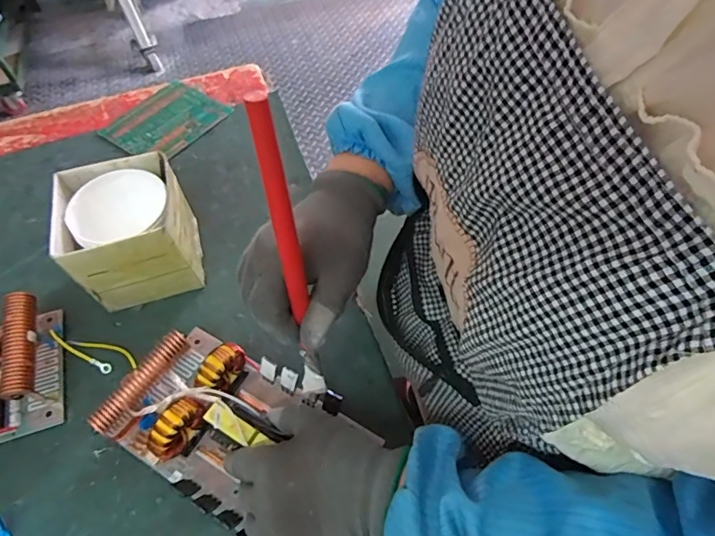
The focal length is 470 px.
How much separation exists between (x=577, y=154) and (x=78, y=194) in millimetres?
476

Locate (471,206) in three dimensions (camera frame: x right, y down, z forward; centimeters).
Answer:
(5.4, -2.9, 22.0)

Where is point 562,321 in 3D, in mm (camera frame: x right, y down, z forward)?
(79, 21, 181)

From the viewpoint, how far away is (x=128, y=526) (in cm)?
41.3

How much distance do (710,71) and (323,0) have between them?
2624 mm

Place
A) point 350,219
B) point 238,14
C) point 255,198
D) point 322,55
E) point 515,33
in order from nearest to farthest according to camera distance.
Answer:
point 515,33 → point 350,219 → point 255,198 → point 322,55 → point 238,14

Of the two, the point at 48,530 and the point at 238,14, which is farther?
the point at 238,14

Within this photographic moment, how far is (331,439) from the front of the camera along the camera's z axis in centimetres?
34.1

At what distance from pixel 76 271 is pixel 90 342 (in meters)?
0.095

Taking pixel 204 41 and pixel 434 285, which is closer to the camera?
pixel 434 285

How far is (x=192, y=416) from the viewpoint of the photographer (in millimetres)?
411

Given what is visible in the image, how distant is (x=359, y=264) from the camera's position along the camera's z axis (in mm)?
345

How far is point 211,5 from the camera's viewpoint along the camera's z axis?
8.287 feet

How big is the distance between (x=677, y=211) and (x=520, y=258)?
6.4 centimetres

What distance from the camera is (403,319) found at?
39.4 cm

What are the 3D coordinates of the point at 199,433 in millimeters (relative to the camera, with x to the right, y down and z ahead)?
(-146, 153, 442)

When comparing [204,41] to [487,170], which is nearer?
[487,170]

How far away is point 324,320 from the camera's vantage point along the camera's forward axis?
1.117 ft

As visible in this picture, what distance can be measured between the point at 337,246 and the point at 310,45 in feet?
6.854

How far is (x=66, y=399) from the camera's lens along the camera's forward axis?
0.474 m

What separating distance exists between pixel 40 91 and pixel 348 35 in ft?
4.821

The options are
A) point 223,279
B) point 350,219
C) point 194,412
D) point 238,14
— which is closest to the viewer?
point 350,219
